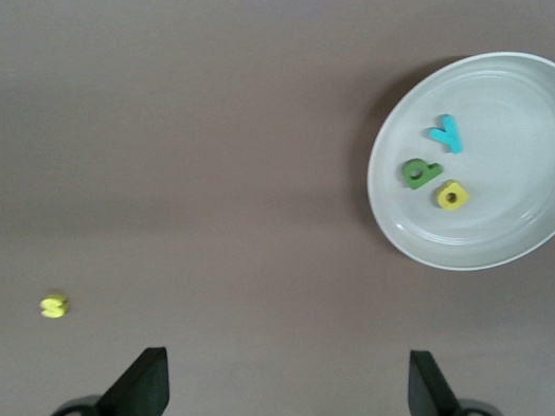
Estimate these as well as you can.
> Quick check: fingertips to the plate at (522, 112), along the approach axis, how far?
0.198m.
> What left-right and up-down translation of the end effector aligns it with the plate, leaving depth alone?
Right by 0.186m and up by 0.121m.
